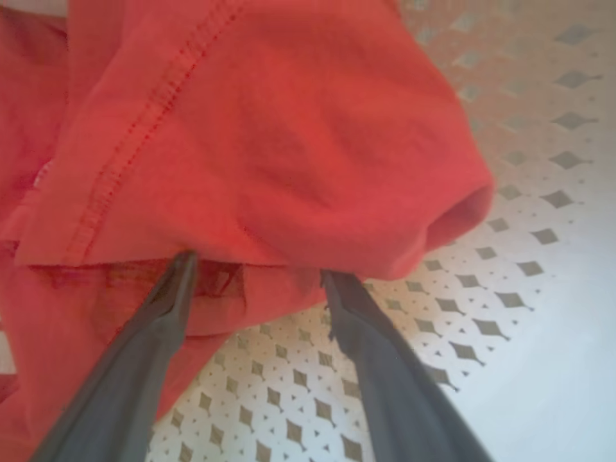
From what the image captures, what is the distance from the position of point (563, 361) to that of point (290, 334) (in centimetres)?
9.5

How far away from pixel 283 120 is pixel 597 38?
0.279ft

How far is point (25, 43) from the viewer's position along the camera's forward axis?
0.10 metres

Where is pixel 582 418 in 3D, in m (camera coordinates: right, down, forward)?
(0.079, 0.054, 0.097)

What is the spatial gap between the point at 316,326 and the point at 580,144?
0.11 m

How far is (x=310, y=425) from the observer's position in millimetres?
117

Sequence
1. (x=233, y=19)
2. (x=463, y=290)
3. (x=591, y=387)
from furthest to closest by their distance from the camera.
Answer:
(x=463, y=290), (x=591, y=387), (x=233, y=19)

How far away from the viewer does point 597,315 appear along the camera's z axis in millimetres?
103

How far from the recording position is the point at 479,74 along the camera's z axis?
0.358 ft

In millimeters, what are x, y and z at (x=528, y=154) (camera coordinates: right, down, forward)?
(72, -25, 110)

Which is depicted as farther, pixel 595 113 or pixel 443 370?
pixel 443 370

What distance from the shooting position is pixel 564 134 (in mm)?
101

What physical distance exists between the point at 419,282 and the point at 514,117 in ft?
0.23

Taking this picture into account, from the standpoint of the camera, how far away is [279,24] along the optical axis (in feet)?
0.27

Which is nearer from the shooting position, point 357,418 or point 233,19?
point 233,19

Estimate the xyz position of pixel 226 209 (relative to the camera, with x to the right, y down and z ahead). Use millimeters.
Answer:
(-24, -6, 89)

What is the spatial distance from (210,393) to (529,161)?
149 millimetres

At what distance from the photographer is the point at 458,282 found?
0.435 ft

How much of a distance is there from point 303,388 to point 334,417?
1.6 cm

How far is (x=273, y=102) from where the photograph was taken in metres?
0.09

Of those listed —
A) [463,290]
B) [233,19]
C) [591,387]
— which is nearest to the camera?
[233,19]

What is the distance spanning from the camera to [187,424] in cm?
12.4
